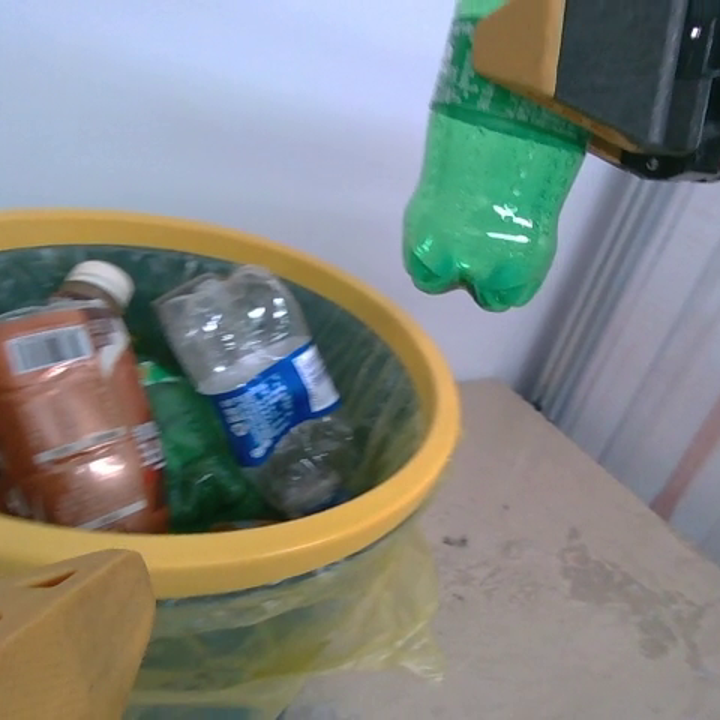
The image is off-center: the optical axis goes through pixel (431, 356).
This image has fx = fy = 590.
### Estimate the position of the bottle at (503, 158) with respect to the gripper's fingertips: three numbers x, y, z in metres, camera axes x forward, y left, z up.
(0.117, -0.025, 0.106)

